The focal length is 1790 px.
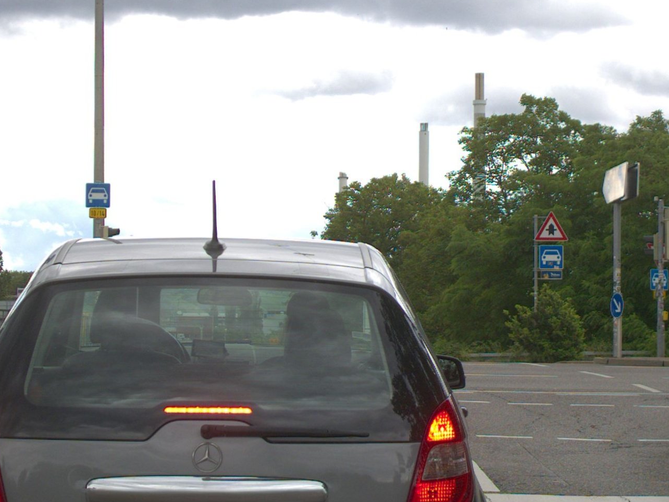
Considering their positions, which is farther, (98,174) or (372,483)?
(98,174)

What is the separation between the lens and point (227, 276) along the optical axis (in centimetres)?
521

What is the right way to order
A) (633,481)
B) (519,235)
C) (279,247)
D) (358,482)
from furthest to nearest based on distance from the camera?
1. (519,235)
2. (633,481)
3. (279,247)
4. (358,482)

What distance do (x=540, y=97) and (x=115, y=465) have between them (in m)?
71.7

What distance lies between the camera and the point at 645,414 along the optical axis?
62.0 feet

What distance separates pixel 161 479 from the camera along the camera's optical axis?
5.14 metres

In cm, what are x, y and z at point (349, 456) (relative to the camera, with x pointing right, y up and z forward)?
(4, -59, 520)

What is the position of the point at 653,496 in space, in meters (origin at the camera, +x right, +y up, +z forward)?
(2.11, -1.62, 11.86)

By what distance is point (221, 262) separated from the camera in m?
5.51

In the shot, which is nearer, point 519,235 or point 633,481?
point 633,481

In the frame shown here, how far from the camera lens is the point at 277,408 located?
5.14 meters

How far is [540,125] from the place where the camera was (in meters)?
73.5

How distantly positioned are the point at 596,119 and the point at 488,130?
4.73 metres

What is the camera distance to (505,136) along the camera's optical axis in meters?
73.5

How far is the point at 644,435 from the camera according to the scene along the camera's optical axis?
1633 centimetres

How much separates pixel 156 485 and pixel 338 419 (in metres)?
0.75

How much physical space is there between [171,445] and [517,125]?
234 ft

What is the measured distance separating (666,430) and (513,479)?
188 inches

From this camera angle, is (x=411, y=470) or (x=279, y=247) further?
(x=279, y=247)

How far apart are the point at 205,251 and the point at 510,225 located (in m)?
60.8

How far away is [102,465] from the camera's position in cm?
502

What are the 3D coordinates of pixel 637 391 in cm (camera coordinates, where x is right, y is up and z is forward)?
(375, -173, 2210)

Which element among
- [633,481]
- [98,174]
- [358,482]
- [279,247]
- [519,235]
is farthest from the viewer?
[519,235]
